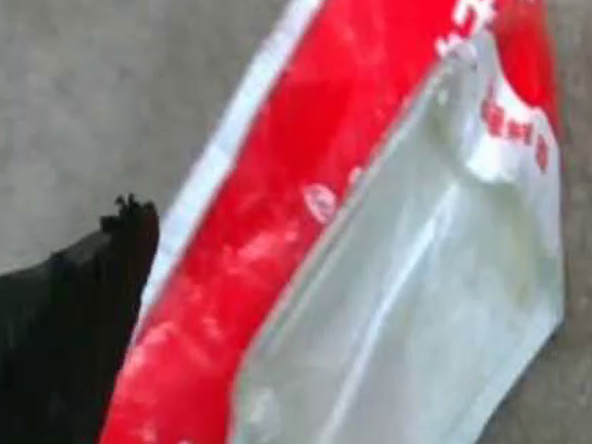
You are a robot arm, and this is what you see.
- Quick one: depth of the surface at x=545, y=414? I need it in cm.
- Approx. 18.8 cm
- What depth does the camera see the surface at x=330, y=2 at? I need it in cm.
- Approx. 20.1 cm
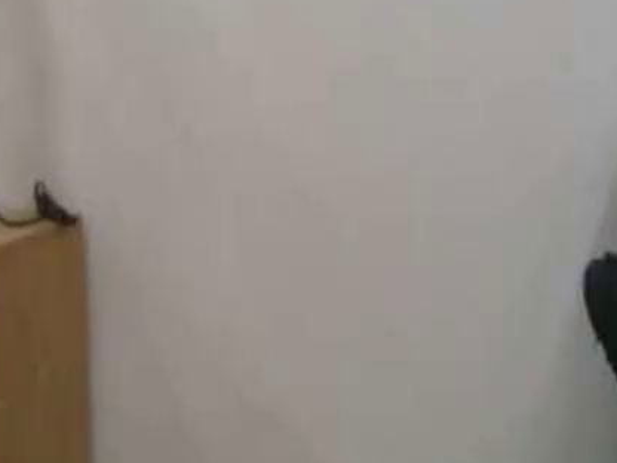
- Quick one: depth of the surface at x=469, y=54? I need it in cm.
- Approx. 108.5 cm
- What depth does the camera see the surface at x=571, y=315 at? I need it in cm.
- Approx. 109.2 cm
